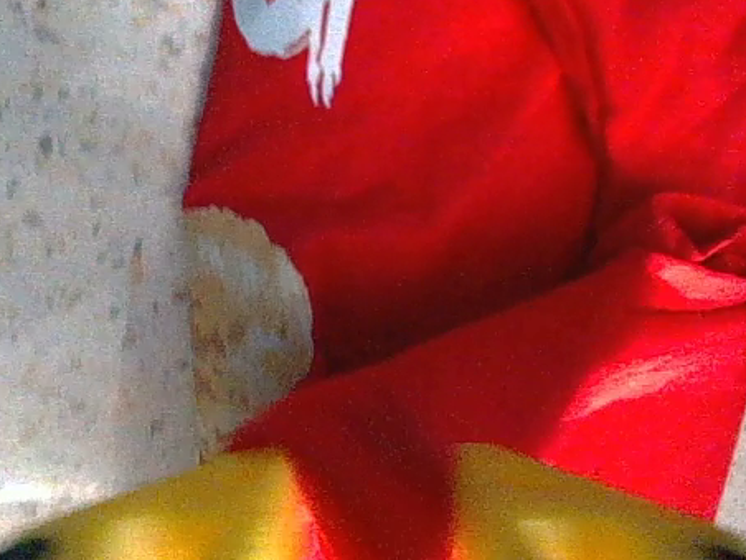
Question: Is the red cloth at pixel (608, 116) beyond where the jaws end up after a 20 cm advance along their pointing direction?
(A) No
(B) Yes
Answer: A

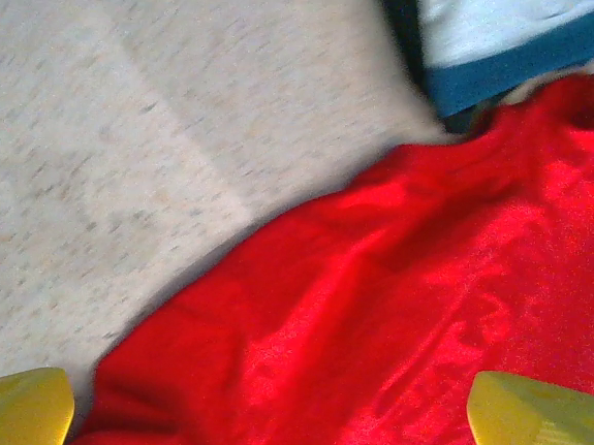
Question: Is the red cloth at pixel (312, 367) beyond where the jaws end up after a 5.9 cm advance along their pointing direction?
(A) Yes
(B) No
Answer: A

